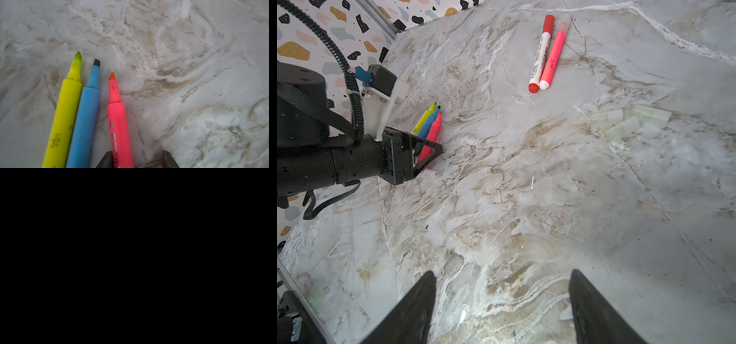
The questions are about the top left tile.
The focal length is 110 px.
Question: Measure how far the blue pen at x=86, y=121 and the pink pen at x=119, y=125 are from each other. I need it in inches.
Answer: 1.0

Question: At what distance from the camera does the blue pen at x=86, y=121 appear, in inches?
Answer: 3.5

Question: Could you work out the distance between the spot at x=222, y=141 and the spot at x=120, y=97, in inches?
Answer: 3.8

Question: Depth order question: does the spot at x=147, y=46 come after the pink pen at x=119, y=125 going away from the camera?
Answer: Yep.

